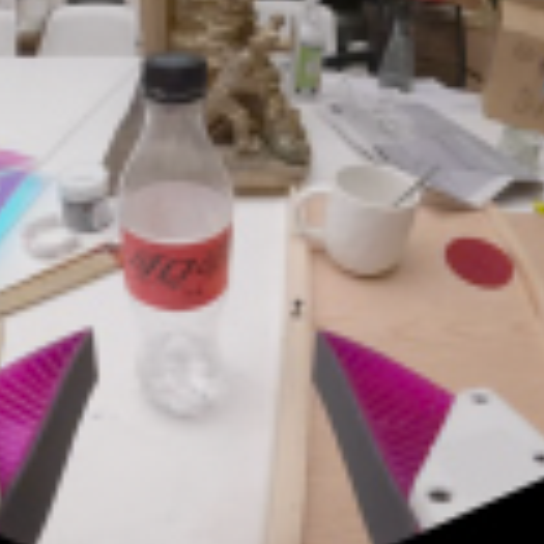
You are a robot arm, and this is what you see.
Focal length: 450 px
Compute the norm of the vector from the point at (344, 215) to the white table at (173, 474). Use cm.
26.3 centimeters
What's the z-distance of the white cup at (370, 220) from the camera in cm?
39.9 centimeters
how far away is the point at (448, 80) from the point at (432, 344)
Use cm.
194.3 centimeters
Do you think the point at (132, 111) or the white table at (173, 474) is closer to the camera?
The white table at (173, 474)
